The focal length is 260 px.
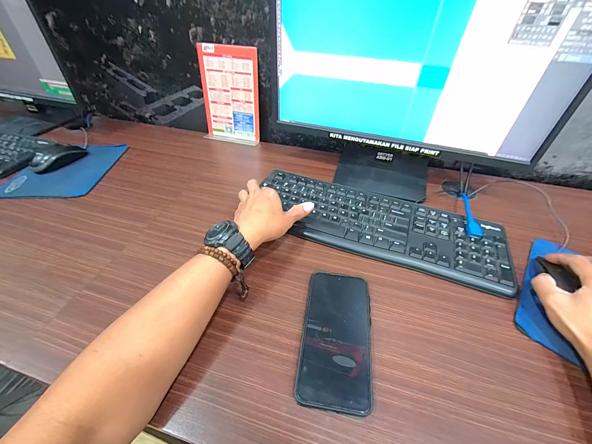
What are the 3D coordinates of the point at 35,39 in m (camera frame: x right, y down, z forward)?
(-0.588, -0.411, 0.583)

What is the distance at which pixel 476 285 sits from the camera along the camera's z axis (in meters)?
0.368

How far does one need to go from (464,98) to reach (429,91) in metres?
0.058

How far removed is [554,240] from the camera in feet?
1.440

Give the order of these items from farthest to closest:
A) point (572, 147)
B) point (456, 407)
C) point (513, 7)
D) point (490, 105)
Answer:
1. point (572, 147)
2. point (490, 105)
3. point (513, 7)
4. point (456, 407)

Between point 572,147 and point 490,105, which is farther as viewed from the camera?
point 572,147

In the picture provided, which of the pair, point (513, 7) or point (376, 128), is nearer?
point (513, 7)

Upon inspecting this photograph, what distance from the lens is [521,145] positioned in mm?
446

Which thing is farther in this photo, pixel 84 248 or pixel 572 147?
pixel 572 147

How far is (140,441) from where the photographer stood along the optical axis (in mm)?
803

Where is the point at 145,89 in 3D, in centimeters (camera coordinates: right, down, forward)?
(-42.9, -37.6, 73.4)

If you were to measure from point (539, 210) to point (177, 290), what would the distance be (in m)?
0.617

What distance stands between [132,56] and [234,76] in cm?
30.2

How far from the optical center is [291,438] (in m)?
0.248

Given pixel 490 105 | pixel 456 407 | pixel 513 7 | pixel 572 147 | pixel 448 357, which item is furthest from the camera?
pixel 572 147

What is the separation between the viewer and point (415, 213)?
1.506 feet

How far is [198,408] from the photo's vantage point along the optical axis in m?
0.261

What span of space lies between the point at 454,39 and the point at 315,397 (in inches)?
20.53

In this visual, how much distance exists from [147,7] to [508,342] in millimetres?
923

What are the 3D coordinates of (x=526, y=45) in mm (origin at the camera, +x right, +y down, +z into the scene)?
(330, -253, 371)

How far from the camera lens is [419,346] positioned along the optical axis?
31.1cm

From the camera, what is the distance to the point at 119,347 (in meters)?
0.226

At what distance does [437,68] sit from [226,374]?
1.754 ft
